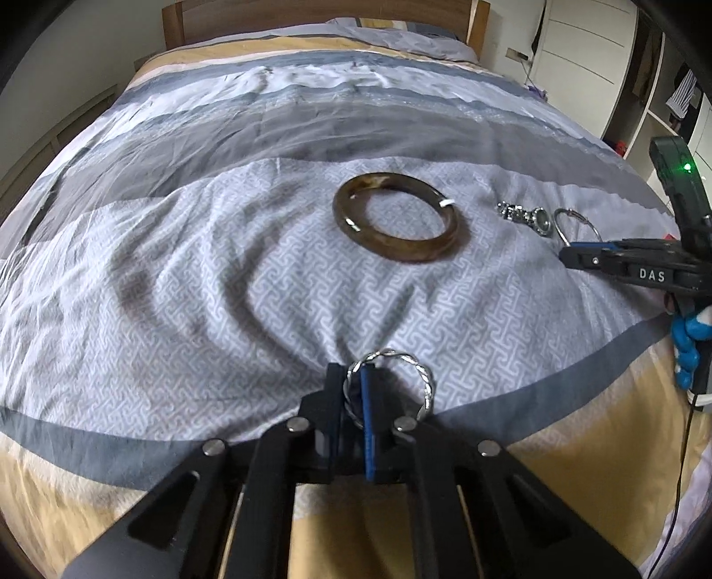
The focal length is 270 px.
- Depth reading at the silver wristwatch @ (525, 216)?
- ~17.2 centimeters
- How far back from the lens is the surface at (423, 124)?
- ~24.5 centimeters
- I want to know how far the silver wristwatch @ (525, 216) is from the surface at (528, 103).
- ~69.2 centimeters
